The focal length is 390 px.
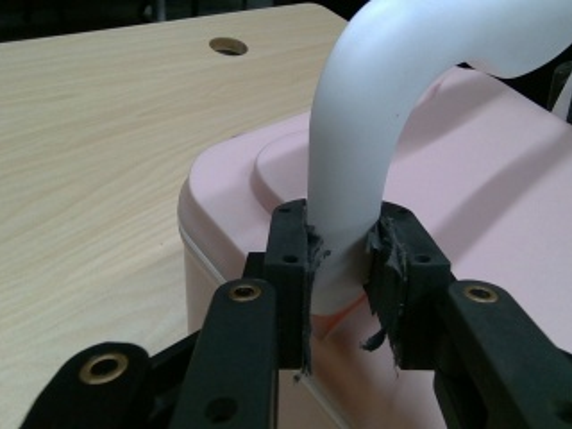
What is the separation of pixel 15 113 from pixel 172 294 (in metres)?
0.234

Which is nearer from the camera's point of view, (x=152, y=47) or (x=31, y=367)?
(x=31, y=367)

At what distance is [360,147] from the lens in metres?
0.077

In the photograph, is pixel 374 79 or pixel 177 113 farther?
pixel 177 113

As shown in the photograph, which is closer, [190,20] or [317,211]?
[317,211]

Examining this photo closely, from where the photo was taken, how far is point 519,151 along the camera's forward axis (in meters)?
0.192

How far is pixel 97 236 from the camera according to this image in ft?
0.936

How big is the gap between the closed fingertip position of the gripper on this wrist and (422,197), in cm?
6.6

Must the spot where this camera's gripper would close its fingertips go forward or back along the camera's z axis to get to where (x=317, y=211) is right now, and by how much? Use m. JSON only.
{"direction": "back", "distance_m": 0.024}

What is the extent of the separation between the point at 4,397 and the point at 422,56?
25.6 cm

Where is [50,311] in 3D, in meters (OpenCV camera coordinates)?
(-0.144, 0.060, 0.244)

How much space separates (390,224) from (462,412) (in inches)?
1.63

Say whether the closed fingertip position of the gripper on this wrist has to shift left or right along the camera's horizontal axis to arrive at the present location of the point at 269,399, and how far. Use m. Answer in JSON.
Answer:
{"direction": "left", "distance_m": 0.018}

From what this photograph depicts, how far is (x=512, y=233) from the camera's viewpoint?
154mm

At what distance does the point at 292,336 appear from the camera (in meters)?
0.078

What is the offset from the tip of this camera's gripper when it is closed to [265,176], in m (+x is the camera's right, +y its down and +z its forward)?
(-0.023, -0.021, 0.024)

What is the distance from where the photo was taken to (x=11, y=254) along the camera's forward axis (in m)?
0.265

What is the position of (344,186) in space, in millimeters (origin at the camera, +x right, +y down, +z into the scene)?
(12, -6, 82)

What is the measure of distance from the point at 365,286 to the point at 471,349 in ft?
0.138

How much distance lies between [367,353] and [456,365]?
31 millimetres

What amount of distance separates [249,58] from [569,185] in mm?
412

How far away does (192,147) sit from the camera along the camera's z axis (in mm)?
367

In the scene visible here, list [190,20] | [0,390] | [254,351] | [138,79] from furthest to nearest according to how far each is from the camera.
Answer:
[190,20]
[138,79]
[0,390]
[254,351]

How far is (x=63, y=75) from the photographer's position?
0.403 meters

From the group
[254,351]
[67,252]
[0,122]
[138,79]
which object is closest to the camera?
[254,351]

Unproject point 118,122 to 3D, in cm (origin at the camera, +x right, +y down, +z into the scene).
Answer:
(-15.6, -8.6, 37.2)

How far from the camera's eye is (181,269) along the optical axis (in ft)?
0.921
